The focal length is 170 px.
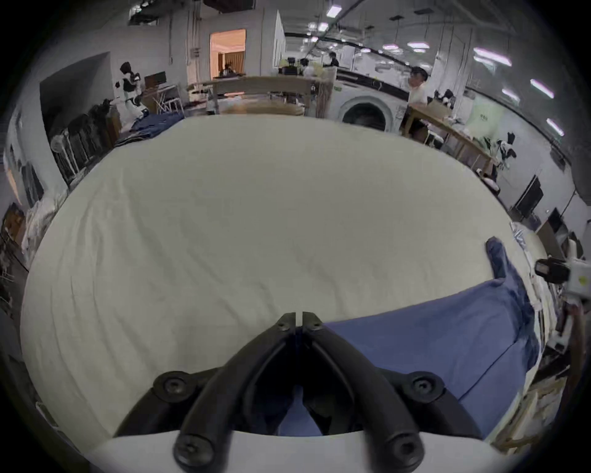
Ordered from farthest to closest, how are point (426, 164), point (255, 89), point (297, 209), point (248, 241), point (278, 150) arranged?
point (255, 89) > point (426, 164) > point (278, 150) > point (297, 209) > point (248, 241)

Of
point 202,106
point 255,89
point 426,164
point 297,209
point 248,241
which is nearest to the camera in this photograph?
point 248,241

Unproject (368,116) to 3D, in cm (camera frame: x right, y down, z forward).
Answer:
(53.6, -88.8, 102.1)

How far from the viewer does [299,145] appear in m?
0.421

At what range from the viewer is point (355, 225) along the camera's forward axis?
0.254 meters

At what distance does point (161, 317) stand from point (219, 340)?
0.234ft

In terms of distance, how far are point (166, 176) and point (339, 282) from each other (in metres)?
0.376

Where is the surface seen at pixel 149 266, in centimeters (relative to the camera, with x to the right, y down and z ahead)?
(-18.6, 3.7, 17.0)

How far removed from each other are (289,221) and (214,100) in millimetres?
1516

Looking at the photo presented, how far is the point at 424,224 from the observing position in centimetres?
28.0

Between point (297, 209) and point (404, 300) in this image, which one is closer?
point (404, 300)

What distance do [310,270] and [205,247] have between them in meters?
0.132

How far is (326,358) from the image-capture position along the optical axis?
0.246 ft

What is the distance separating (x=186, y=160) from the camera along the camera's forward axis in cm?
33.0

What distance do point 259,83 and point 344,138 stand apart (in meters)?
0.887

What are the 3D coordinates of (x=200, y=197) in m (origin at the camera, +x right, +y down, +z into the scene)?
(-0.155, -0.065, 0.256)

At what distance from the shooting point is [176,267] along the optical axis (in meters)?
0.177

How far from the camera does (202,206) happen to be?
243mm

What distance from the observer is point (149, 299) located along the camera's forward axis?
14.6cm

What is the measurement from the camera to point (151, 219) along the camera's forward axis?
0.706ft

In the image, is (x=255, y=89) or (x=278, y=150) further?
(x=255, y=89)

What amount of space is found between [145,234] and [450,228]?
1.871ft

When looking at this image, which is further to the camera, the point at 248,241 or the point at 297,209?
the point at 297,209
